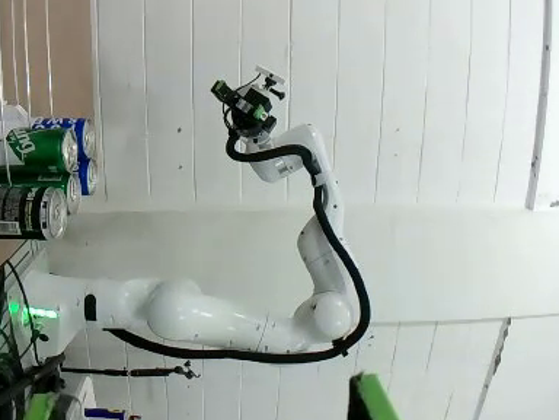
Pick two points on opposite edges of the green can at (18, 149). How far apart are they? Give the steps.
Actual size ~ 4.9 cm
Edges: (17, 128), (21, 171)
Size in the image = sqrt((21 - 17)**2 + (171 - 128)**2) = 43 px
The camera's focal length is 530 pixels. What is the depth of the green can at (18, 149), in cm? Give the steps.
Depth = focal length * actual size / size in the image = 530 * 4.9 / 43 = 60.4 cm
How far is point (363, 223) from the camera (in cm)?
227.7
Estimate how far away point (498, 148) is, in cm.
214.1
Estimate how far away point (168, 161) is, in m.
2.163
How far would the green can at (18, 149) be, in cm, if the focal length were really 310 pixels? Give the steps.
Depth = focal length * actual size / size in the image = 310 * 4.9 / 43 = 35.3 cm
